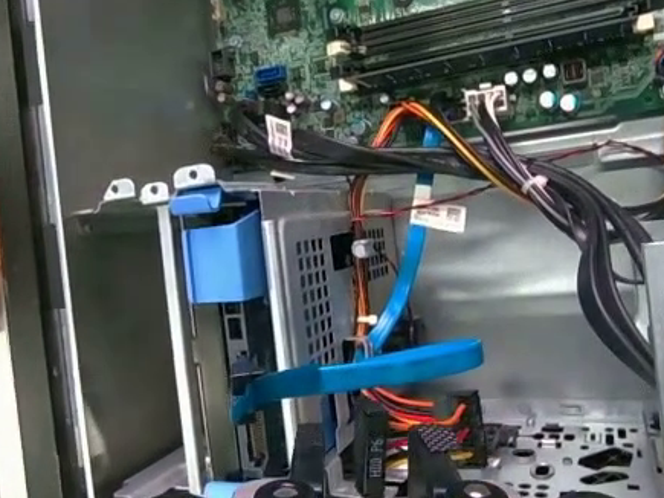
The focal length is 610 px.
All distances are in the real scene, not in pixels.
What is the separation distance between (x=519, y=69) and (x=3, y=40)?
0.226 meters

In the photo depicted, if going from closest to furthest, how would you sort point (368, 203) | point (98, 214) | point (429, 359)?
1. point (429, 359)
2. point (98, 214)
3. point (368, 203)

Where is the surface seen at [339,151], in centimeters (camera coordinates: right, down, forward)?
(0.3, -4.3, 26.7)

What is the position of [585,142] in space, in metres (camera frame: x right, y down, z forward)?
(0.124, -0.052, 0.293)

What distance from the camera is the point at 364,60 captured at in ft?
1.054

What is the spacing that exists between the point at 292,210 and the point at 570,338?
17.2 centimetres

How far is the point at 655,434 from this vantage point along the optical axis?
280mm

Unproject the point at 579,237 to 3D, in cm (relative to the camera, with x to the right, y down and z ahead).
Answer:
(9.5, -0.5, 23.1)

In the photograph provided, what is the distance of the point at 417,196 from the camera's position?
27.5 cm

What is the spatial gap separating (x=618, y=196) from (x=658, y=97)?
0.050 m

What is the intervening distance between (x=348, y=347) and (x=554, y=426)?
0.122 meters

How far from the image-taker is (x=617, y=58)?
27.8 centimetres

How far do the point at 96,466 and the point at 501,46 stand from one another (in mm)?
244

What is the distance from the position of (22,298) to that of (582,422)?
26.5 cm

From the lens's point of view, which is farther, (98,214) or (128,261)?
(128,261)

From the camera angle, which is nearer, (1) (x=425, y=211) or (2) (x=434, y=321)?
(1) (x=425, y=211)

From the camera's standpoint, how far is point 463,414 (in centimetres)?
19.8

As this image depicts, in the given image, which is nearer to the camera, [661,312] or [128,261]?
[661,312]

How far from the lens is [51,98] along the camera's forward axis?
0.224 meters

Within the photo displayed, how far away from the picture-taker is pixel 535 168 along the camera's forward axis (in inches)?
9.84

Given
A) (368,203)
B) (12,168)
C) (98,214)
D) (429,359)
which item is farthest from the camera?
(368,203)

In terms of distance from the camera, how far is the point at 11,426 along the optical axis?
49.5 cm

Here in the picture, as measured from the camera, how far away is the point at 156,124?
0.990 feet
